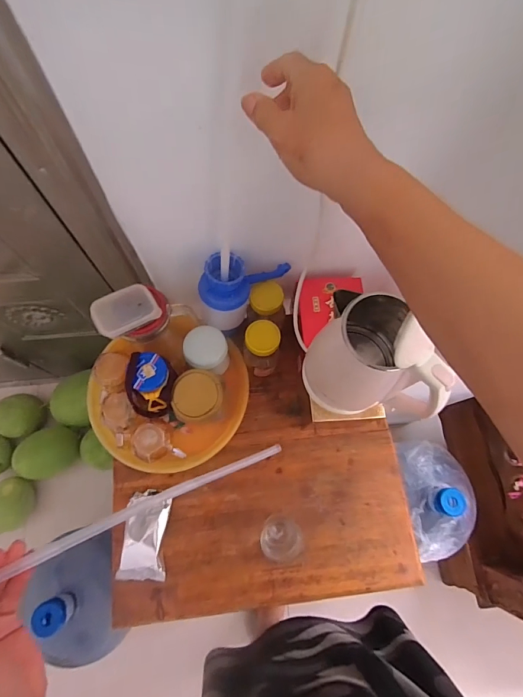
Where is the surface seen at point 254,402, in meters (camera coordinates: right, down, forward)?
(-0.015, 0.112, 0.748)

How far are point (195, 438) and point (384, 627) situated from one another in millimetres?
477

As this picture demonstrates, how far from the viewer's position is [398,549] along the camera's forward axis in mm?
674

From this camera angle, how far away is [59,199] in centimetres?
48.5

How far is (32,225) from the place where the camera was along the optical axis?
54.3cm

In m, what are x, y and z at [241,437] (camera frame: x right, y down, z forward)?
(-0.042, 0.181, 0.736)

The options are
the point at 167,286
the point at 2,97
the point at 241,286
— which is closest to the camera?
the point at 2,97

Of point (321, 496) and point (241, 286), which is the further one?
point (321, 496)

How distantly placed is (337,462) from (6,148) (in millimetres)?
716

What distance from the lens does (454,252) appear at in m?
0.225

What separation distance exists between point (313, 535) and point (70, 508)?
79.5 cm

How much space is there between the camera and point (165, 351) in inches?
27.73

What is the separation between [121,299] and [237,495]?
42.5 centimetres

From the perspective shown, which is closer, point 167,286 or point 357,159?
point 357,159

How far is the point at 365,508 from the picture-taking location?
69.4cm

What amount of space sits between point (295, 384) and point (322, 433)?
11.5cm

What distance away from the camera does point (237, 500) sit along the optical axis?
0.700 meters

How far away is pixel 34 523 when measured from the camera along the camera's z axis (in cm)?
104.5

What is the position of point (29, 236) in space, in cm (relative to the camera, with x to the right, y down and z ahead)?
(-36.3, -17.6, 56.6)

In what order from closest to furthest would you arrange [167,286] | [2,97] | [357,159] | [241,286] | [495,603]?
[357,159] → [2,97] → [241,286] → [167,286] → [495,603]

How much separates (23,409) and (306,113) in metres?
1.254

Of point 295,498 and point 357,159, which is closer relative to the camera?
point 357,159

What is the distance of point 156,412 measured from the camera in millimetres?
631
